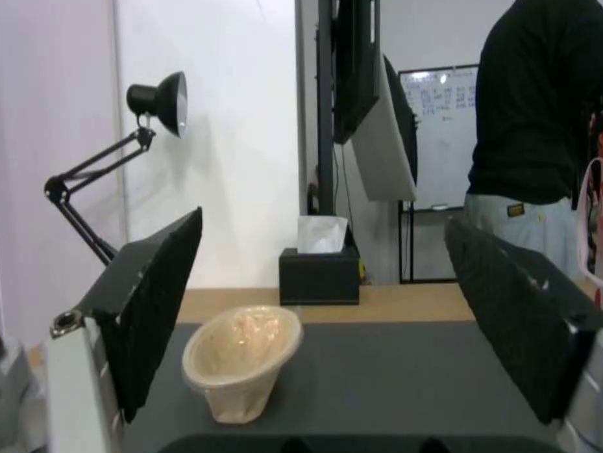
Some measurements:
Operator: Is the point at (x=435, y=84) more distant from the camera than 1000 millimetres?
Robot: yes
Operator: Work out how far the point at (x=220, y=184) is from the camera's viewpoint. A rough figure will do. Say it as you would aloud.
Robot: nine hundred thirty-four millimetres
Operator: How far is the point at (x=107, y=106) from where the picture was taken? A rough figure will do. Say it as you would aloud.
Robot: nine hundred twenty millimetres
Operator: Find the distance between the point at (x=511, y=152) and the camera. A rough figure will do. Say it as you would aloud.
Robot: one thousand one hundred twenty-eight millimetres
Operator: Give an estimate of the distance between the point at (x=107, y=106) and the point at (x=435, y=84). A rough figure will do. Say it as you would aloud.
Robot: two thousand five hundred forty-six millimetres
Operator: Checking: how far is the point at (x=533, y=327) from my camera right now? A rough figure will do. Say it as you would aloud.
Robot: eighty-six millimetres
